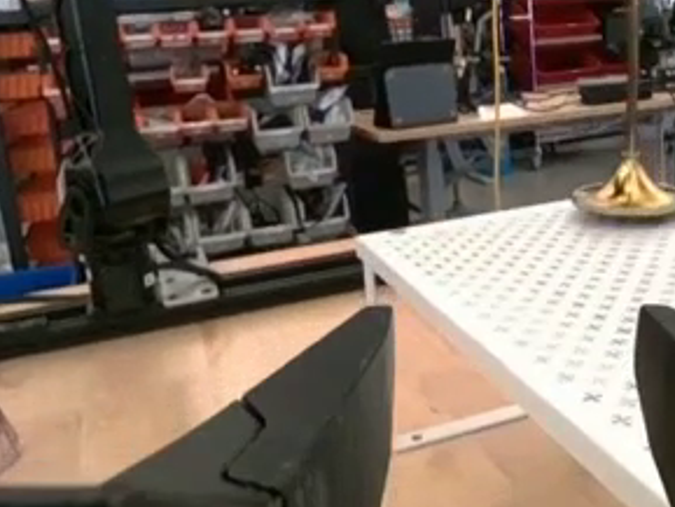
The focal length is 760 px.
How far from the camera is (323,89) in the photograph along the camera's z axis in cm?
233.8

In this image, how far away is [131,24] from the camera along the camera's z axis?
2.222m

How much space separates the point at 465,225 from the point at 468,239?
0.028m

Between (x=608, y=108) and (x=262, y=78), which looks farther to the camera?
(x=608, y=108)

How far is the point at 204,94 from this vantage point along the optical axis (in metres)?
2.337

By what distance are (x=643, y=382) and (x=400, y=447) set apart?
1.277ft

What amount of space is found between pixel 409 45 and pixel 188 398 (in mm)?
1909

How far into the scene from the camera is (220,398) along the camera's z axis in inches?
22.66

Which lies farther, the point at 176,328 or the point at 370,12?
the point at 370,12

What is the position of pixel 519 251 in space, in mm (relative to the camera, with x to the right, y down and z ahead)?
(96, -1, 388)

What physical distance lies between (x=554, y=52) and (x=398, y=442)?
4896mm

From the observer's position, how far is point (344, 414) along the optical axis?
0.252 feet

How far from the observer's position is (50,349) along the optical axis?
27.57 inches

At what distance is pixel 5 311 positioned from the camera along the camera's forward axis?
2.487ft

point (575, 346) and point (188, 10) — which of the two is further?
point (188, 10)

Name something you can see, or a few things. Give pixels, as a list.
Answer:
- tall gold candlestick [636, 59]

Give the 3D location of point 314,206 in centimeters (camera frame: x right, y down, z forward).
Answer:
(-6.6, -15.1, 243.0)

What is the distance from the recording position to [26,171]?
8.547 ft
